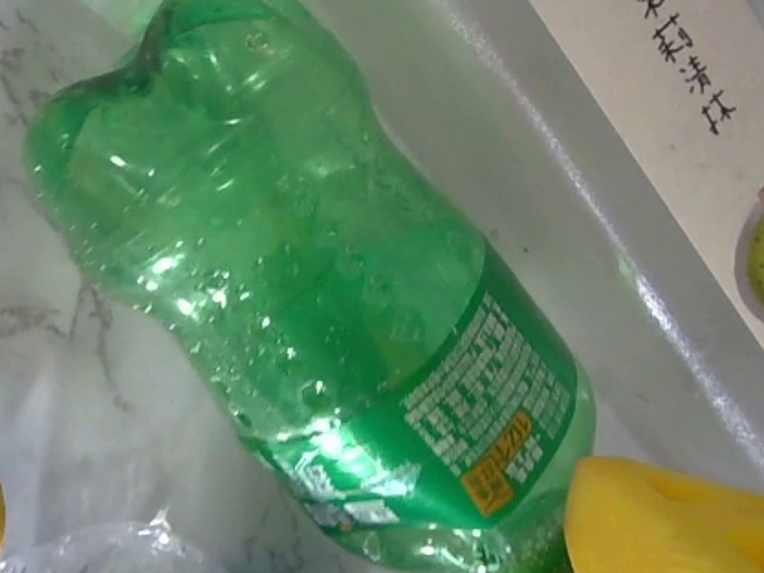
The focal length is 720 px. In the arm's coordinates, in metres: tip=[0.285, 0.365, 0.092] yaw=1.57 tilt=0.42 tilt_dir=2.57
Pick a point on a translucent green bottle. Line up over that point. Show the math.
Translucent green bottle: pixel (301, 317)
Spot straight below the gripper: (243, 409)
Error right in the image ~ 0.007 m
Error up in the image ~ 0.018 m
Image right, in the arm's axes = (cos(yaw), sin(yaw)) = (cos(1.57), sin(1.57)) = (0.001, 1.000)
Image up, in the arm's axes = (-sin(yaw), cos(yaw)) = (-1.000, 0.001)
Move = error right * image right + error up * image up = 0.007 * (0.001, 1.000) + 0.018 * (-1.000, 0.001) = (-0.018, 0.007) m
New position = tip + move = (0.285, 0.365) + (-0.018, 0.007) = (0.267, 0.372) m
Distance to move = sqrt((-0.018)**2 + 0.007**2) = 0.019 m
Lined up before the move (within 0.02 m)? 0.019 < 0.02, so yes
